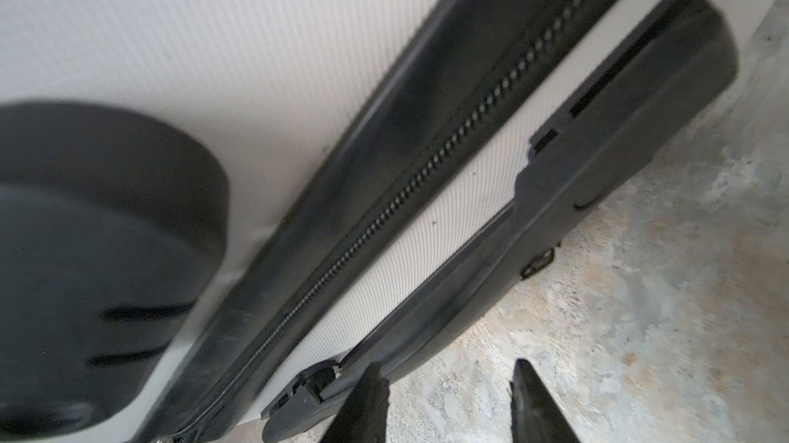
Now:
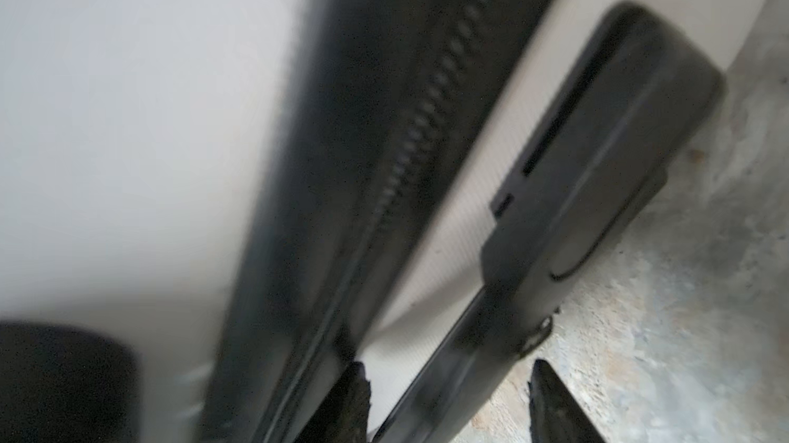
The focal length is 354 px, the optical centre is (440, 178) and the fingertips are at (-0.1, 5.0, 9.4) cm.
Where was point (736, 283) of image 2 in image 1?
[707, 200]
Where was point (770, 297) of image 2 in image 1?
[733, 209]
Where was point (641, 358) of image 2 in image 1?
[618, 266]
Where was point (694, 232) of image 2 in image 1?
[678, 160]
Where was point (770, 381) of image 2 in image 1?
[723, 274]
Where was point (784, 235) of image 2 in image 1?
[751, 161]
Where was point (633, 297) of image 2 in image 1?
[617, 216]
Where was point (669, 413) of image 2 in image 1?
[637, 308]
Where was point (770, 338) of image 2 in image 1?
[728, 241]
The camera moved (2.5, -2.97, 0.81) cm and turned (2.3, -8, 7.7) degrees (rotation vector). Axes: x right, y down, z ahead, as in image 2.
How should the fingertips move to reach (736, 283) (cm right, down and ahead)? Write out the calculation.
In image 1: (707, 200)
Lens distortion: small
With the camera's turn undone = (707, 200) rotated by (-2.3, 8, -7.7) degrees = (796, 174)
Parallax in y = 174 − 283 = -109 px
Pixels from centre = 174 − 178 = -4 px
Depth = (focal length × move down − pixels from centre × move ahead) ÷ parallax = (354 × (-2.97) − (-4) × 0.81) ÷ (-109) = (-1051.38 − (-3.24)) ÷ (-109) = -1048.14 ÷ (-109) = 9.6 cm
Right of the camera ≈ 8.1 cm
Down from the camera ≈ 2.7 cm
Offset = (right, down, depth) − fingertips = (8.1, 2.7, 9.6) − (-0.1, 5.0, 9.4) = (8.2, -2.3, 0.2) cm
Is that point where the fingertips would close? no
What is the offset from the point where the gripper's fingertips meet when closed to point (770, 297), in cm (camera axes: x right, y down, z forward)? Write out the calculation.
In image 1: (733, 209)
Lens distortion: small
With the camera's turn undone = (733, 209) rotated by (-2.3, 8, -7.7) degrees = (832, 180)
Parallax in y = 180 − 297 = -117 px
Pixels from centre = 180 − 178 = 2 px
Depth = (focal length × move down − pixels from centre × move ahead) ÷ parallax = (354 × (-2.97) − 2 × 0.81) ÷ (-117) = (-1051.38 − 1.62) ÷ (-117) = -1053 ÷ (-117) = 9.0 cm
Right of the camera ≈ 8.4 cm
Down from the camera ≈ 2.8 cm
Offset = (right, down, depth) − fingertips = (8.4, 2.8, 9.0) − (-0.1, 5.0, 9.4) = (8.5, -2.2, -0.4) cm
Is that point where the fingertips would close? no
